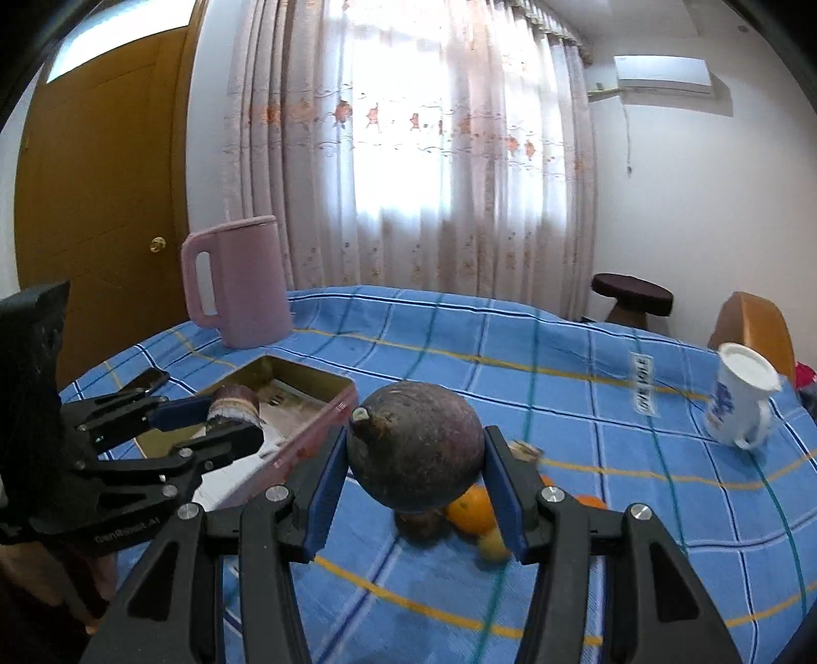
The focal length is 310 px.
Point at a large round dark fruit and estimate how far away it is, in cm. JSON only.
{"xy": [416, 457], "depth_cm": 9.1}
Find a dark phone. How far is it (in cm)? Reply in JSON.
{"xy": [145, 381], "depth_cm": 35.9}
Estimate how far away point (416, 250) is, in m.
1.33
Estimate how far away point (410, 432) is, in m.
0.09
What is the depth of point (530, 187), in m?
1.60
